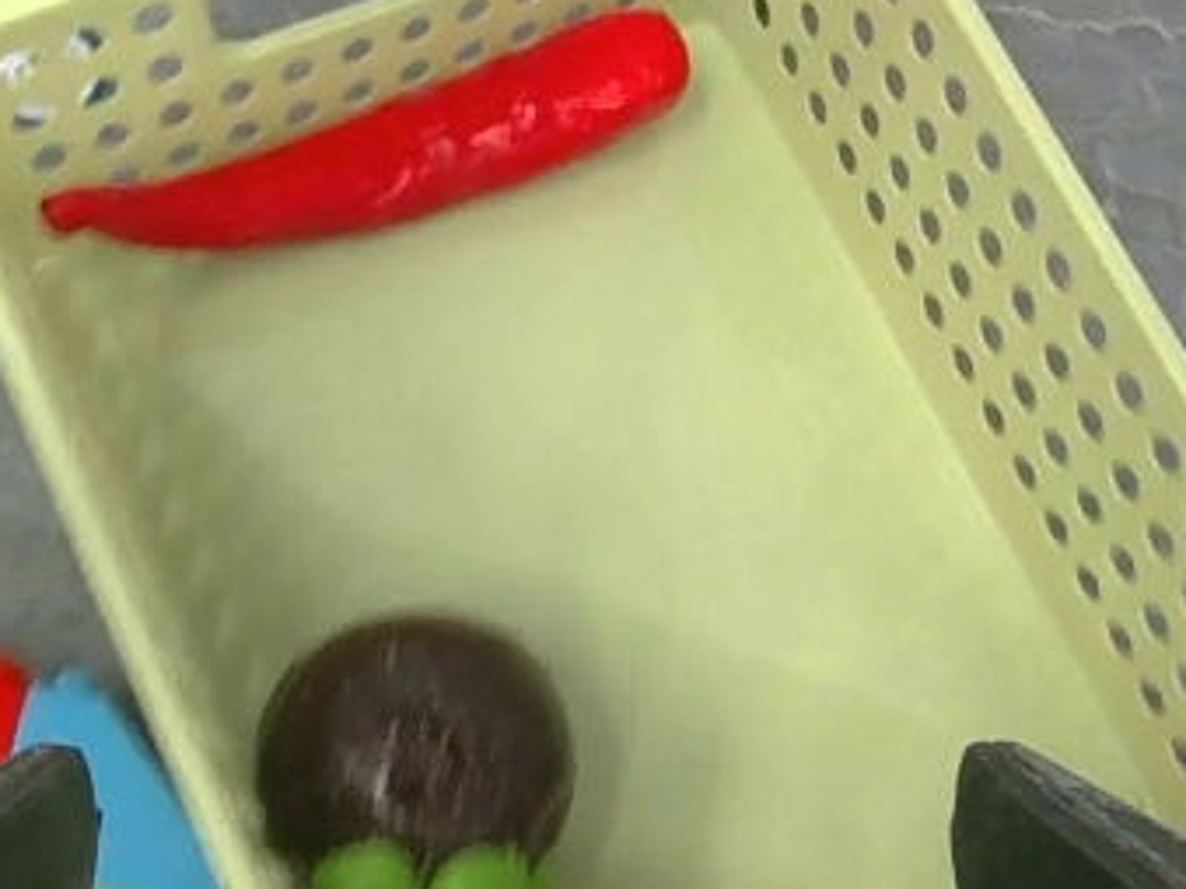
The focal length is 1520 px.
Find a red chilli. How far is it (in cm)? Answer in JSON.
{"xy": [509, 120], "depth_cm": 36.3}
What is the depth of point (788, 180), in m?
0.390
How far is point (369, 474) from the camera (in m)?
0.357
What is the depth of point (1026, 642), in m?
0.365
